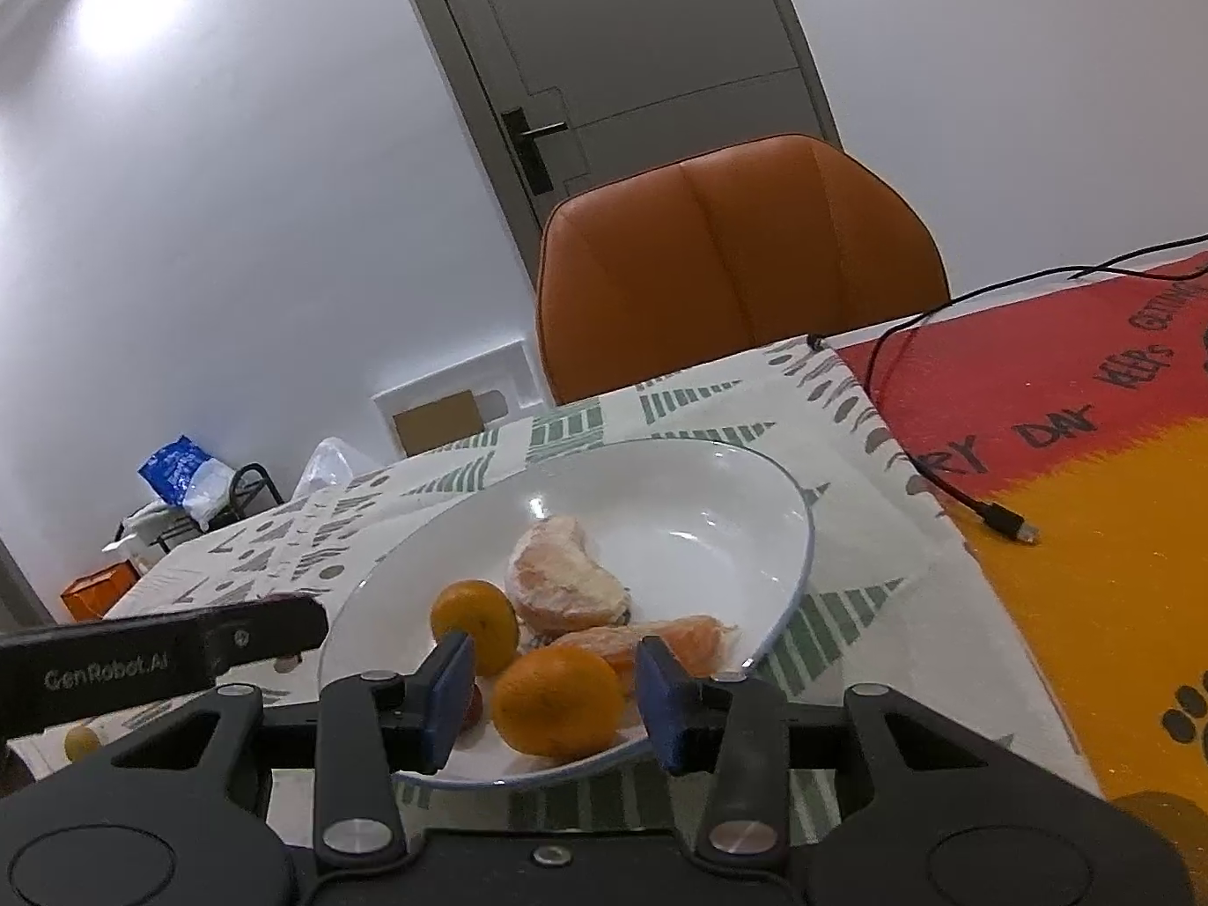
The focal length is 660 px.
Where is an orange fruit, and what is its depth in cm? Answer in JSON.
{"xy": [556, 705], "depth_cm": 19.1}
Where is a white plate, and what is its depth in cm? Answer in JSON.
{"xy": [702, 526], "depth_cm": 28.2}
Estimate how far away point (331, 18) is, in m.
1.317
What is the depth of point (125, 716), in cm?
33.1
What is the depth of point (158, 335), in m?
1.752
